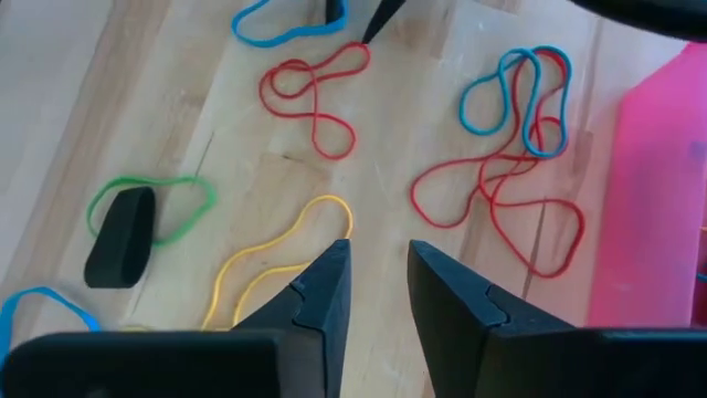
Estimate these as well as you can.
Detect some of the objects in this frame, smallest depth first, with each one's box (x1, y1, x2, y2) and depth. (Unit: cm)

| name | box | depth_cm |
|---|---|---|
| black plastic part | [84, 187, 156, 289] | 18.2 |
| green rubber band | [86, 176, 218, 248] | 21.4 |
| red rubber band | [409, 51, 585, 279] | 22.4 |

